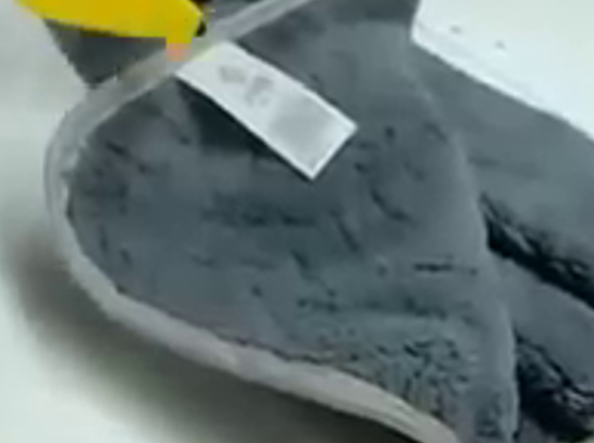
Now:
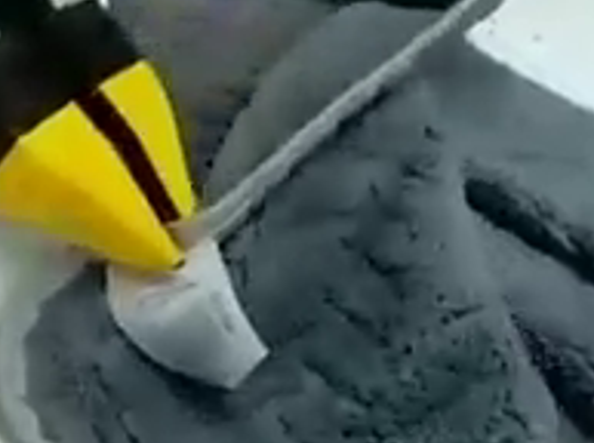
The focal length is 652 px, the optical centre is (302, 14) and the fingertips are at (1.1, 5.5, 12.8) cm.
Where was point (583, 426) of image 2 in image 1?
[543, 422]
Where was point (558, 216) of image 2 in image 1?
[514, 219]
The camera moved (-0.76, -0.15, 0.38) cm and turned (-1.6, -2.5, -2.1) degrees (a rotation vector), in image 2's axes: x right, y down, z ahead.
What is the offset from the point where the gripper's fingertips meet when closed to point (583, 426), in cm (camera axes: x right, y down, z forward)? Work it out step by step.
In image 1: (543, 422)
Lens distortion: too large to triangulate
Estimated depth ≈ 13.6 cm
Right of the camera ≈ 7.4 cm
Down from the camera ≈ 10.9 cm
From the fingertips = (right, down, depth) - fingertips = (7.4, 10.9, 13.6) - (1.1, 5.5, 12.8) = (6.3, 5.4, 0.8) cm
Is that point where the fingertips would close? no
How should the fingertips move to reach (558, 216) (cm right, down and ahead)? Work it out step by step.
In image 1: (514, 219)
Lens distortion: too large to triangulate
Estimated depth ≈ 19.5 cm
Right of the camera ≈ 8.4 cm
Down from the camera ≈ 6.6 cm
From the fingertips = (right, down, depth) - fingertips = (8.4, 6.6, 19.5) - (1.1, 5.5, 12.8) = (7.3, 1.1, 6.7) cm
Is that point where the fingertips would close? no
